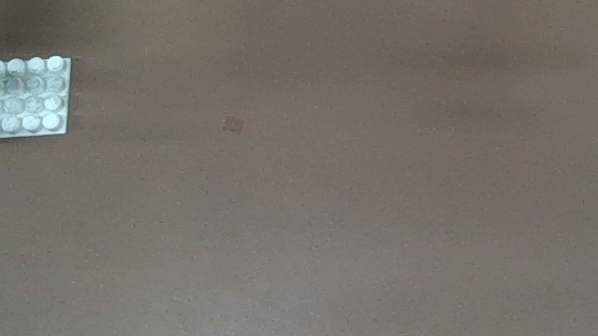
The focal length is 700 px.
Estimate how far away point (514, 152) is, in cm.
109.3
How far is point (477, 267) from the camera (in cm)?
103.7
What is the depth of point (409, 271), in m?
1.04
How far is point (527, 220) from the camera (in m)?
1.06
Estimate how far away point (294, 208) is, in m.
1.06
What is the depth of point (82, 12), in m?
1.17
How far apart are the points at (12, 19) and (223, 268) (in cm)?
55.1
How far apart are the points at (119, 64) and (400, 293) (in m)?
0.58
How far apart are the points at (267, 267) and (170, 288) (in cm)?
14.4
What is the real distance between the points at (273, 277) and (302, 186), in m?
0.14
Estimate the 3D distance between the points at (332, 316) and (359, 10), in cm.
49.4
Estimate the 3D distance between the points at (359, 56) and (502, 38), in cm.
23.9
